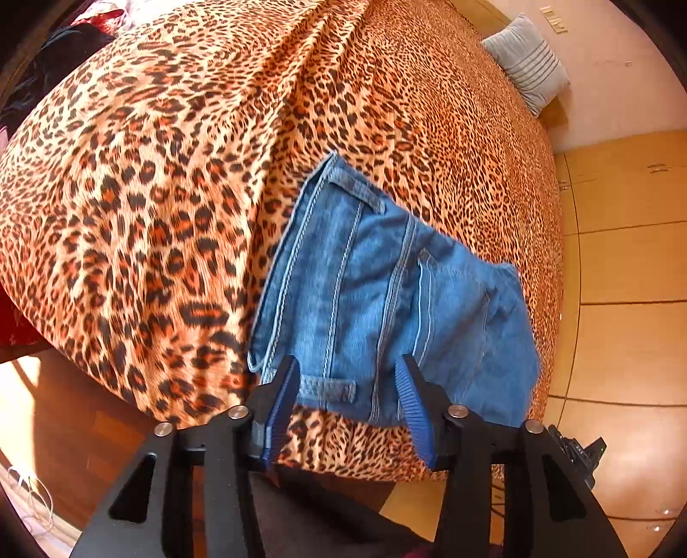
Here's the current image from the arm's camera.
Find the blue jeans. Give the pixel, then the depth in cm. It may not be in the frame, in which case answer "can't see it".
(378, 296), 19.9 centimeters
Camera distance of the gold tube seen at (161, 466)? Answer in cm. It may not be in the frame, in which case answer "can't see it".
can't see it
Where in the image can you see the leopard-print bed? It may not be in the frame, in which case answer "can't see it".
(150, 193)
